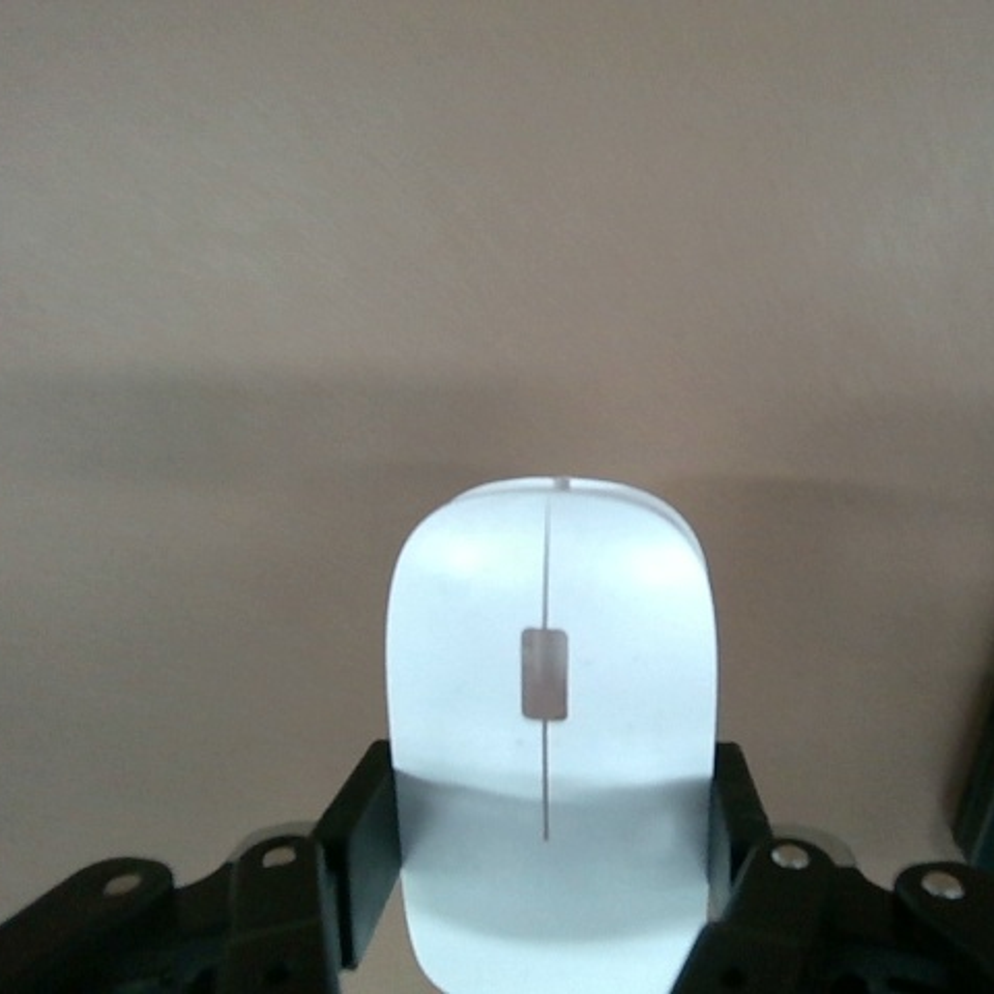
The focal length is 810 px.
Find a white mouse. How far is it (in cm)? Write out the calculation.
Position in the image: (553, 642)
Opposite edges: (392, 736), (713, 736)
Size in the image = 713 − 392 = 321 px
True size ≈ 5.4 cm
Distance from the camera = focal length × true size / size in the image = 810 × 5.4 / 321 = 13.6 cm
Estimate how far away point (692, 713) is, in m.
0.13
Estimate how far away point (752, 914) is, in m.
0.10
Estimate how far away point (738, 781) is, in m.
0.14
